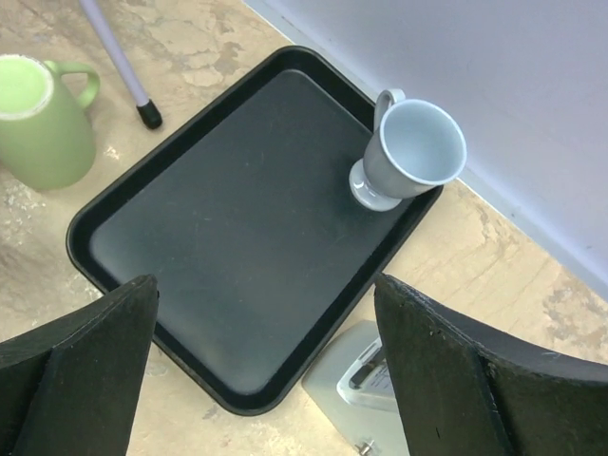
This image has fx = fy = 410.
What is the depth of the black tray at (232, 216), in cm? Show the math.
Physical size ≈ 23.9 cm
Edge pixels: (172, 135), (352, 307)
Apparent size = √((352 − 172)² + (307 − 135)²) = 249 px
Depth = focal length × physical size / apparent size = 410 × 23.9 / 249 = 39.4 cm
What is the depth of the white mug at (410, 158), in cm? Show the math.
Physical size ≈ 11.2 cm
Edge pixels: (392, 208), (431, 104)
Apparent size = √((431 − 392)² + (208 − 104)²) = 111 px
Depth = focal length × physical size / apparent size = 410 × 11.2 / 111 = 41.4 cm
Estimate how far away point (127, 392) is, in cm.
11.7
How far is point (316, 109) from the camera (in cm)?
47.1
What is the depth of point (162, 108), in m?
0.433
